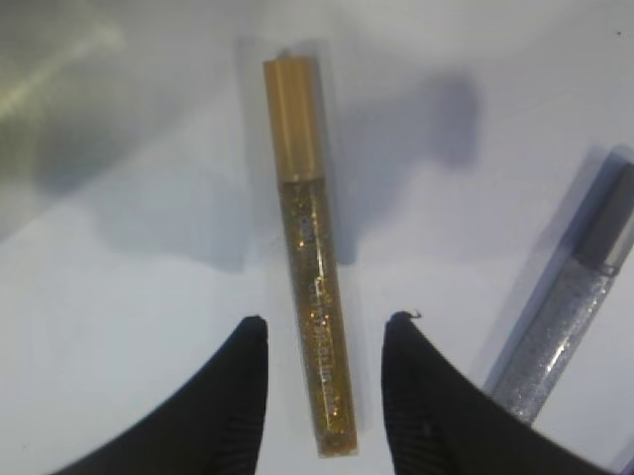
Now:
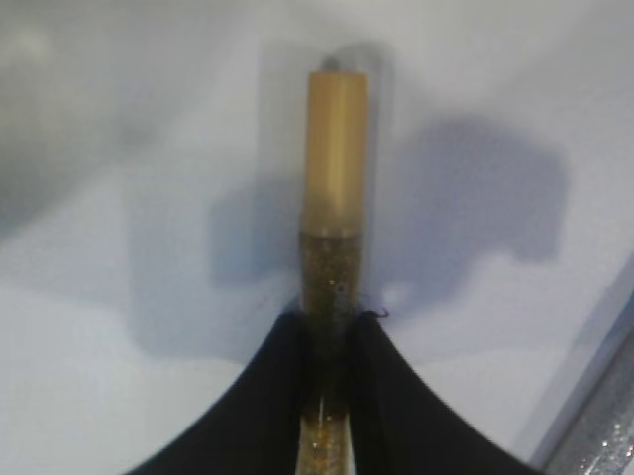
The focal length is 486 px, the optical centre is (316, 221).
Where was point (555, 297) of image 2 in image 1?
[499, 238]
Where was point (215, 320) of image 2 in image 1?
[232, 257]
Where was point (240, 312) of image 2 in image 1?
[251, 251]
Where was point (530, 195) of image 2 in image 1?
[476, 155]
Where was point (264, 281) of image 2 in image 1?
[271, 226]
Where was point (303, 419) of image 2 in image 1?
moved
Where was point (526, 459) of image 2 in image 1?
[483, 376]
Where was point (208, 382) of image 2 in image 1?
[226, 310]
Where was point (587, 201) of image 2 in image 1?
[520, 160]
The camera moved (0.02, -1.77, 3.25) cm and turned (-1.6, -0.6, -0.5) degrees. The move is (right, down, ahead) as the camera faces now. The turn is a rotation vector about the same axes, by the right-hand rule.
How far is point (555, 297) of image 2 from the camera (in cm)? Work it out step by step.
Match in image 1: (499, 238)
Lens distortion: small
Corrected for the turn = (499, 238) rotated by (1.6, 0.6, 0.5) degrees = (505, 226)
Parallax in y = 226 − 297 = -71 px
Pixels from centre = 226 − 221 = 5 px
Depth = (focal length × move down − pixels from centre × move ahead) ÷ parallax = (486 × (-1.77) − 5 × 3.25) ÷ (-71) = (-860.22 − 16.25) ÷ (-71) = -876.47 ÷ (-71) = 12.3 cm
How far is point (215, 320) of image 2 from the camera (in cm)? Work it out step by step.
Match in image 1: (232, 257)
Lens distortion: small
Corrected for the turn = (232, 257) rotated by (1.6, 0.6, 0.5) degrees = (237, 243)
Parallax in y = 243 − 320 = -77 px
Pixels from centre = 243 − 221 = 22 px
Depth = (focal length × move down − pixels from centre × move ahead) ÷ parallax = (486 × (-1.77) − 22 × 3.25) ÷ (-77) = (-860.22 − 71.5) ÷ (-77) = -931.72 ÷ (-77) = 12.1 cm
